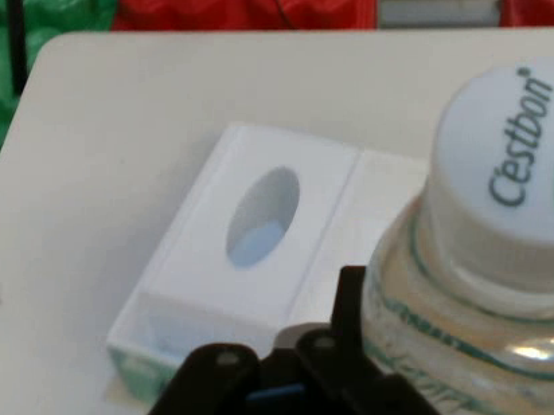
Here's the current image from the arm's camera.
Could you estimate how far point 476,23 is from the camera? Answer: 1405 mm from the camera.
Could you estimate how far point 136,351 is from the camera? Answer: 491 mm from the camera.
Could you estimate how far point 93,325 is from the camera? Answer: 600 mm from the camera.
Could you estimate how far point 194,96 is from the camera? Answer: 729 mm from the camera.
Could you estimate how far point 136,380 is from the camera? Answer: 527 mm from the camera.
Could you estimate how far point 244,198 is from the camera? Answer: 556 mm from the camera.
